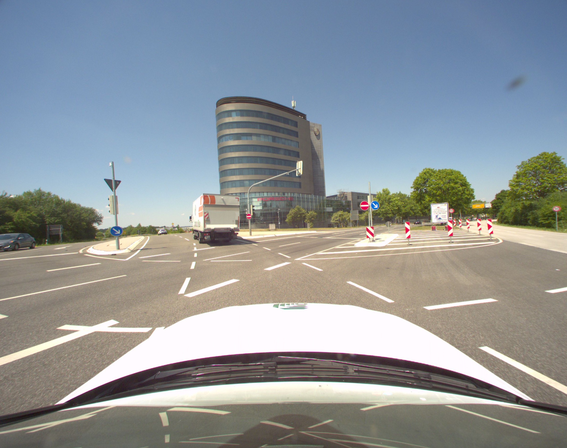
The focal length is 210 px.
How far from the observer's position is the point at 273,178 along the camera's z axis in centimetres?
2096

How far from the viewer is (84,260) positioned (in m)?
10.2

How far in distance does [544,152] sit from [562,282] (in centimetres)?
4987

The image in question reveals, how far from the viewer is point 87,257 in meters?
11.1

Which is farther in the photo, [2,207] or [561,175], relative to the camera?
[2,207]

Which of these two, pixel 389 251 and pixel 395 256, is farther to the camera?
pixel 389 251

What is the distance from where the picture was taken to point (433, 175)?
48541 mm

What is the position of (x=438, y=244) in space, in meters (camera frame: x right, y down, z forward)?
(9.04, 1.31, 12.74)

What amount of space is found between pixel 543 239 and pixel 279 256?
18.5m

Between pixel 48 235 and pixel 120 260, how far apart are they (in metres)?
52.3

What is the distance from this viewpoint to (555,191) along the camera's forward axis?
33.8 meters

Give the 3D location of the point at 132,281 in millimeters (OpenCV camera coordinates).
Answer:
(-4411, 1645, 6047)

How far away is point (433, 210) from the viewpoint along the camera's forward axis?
29.9m

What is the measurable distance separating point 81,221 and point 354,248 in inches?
3027

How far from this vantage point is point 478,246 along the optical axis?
11.5 meters

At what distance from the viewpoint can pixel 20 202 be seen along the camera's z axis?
38.8 m

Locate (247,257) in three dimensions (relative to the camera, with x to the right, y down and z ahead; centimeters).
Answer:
(-190, 162, 996)

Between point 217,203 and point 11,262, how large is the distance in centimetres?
1005

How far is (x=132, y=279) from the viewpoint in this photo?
630 cm

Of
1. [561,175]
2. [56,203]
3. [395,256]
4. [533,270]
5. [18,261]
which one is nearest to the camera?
[533,270]

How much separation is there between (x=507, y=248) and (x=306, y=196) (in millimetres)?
66739

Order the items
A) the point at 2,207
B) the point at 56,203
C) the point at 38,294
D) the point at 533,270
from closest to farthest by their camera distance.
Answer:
the point at 38,294 < the point at 533,270 < the point at 2,207 < the point at 56,203

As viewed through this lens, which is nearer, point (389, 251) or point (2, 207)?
point (389, 251)
